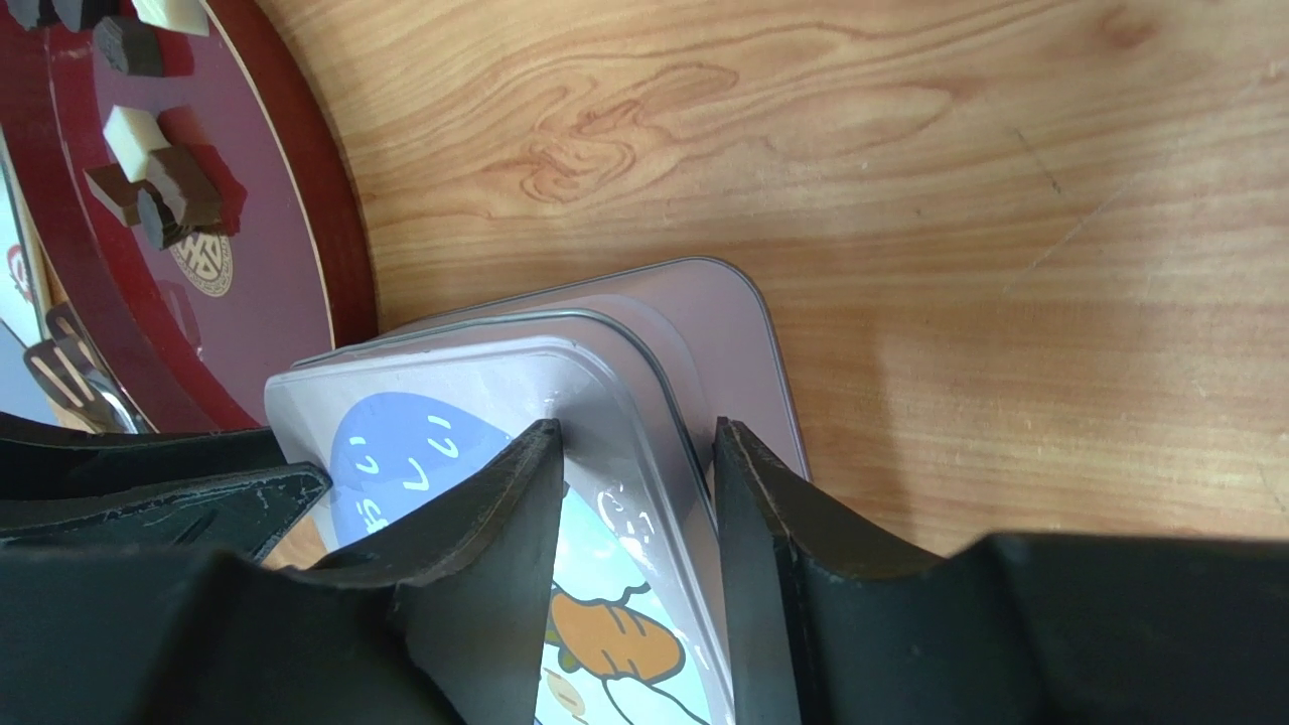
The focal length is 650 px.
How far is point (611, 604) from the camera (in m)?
0.163
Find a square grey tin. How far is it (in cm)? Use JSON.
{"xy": [741, 347], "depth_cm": 16.9}
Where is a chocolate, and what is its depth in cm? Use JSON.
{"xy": [136, 136], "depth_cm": 30.0}
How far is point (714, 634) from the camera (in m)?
0.147
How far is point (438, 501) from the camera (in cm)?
9.5
